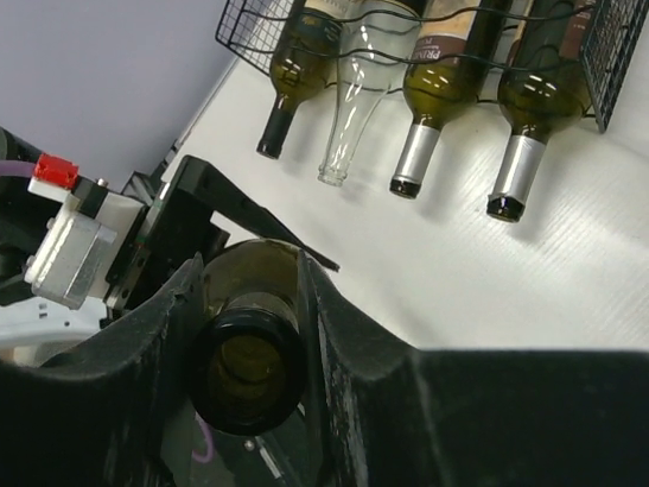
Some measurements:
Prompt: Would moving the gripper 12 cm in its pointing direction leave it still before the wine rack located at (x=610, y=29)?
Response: Yes.

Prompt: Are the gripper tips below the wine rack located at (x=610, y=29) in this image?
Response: Yes.

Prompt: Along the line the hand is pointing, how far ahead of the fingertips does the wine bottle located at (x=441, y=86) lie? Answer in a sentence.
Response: Only counting the approach direction, the wine bottle located at (x=441, y=86) is forward of the fingertip plane by 27.8 cm.

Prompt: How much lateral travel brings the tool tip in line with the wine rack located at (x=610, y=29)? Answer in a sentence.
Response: Relative to the jaws, the side-to-side position of the wine rack located at (x=610, y=29) is 25.7 cm to the right.

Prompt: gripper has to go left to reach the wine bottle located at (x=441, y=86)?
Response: No.

